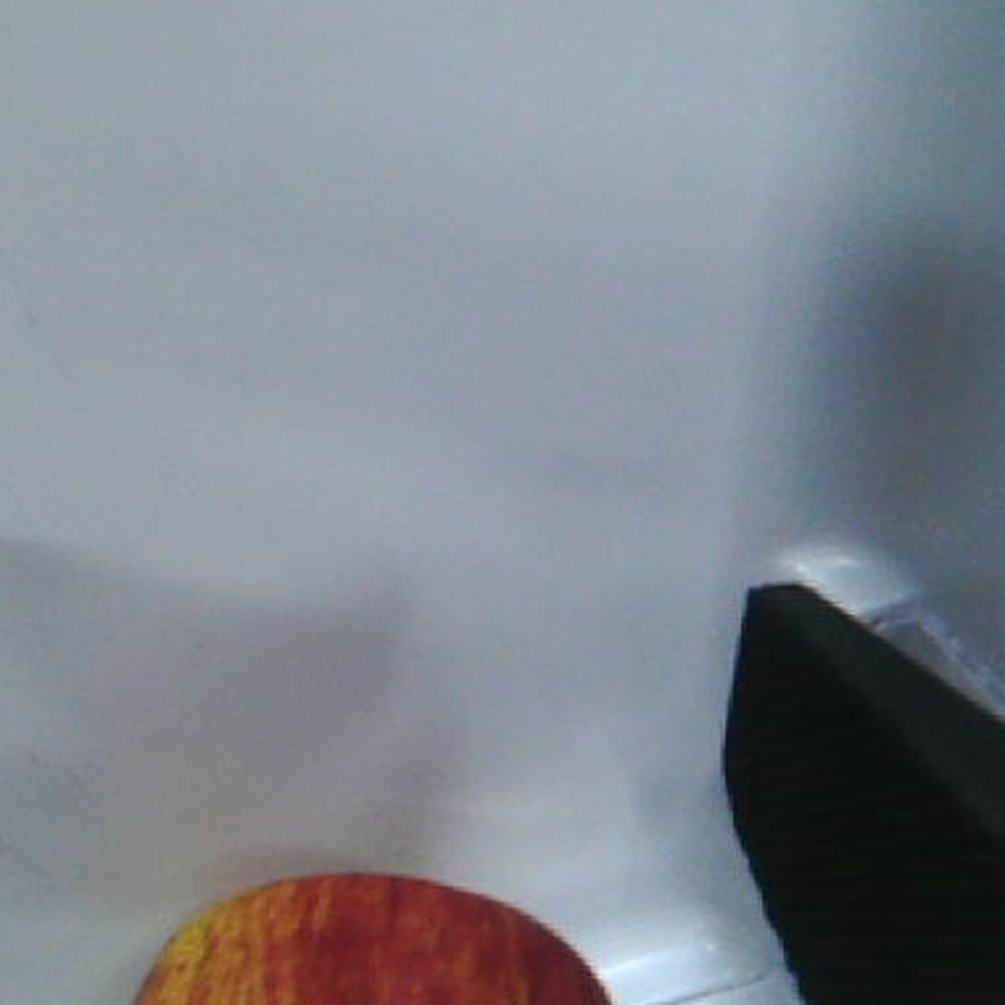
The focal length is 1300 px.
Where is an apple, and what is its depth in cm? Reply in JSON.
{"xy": [323, 945], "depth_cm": 17.7}
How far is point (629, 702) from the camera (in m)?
0.196
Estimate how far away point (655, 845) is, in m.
0.207
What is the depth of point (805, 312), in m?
0.174
